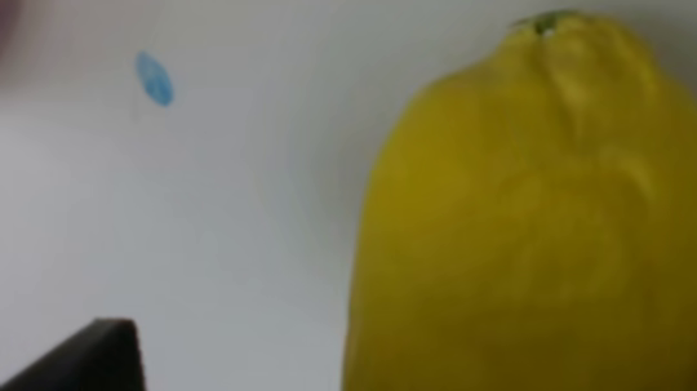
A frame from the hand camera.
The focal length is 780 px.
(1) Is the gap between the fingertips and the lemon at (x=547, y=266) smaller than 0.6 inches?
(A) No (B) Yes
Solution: (A) No
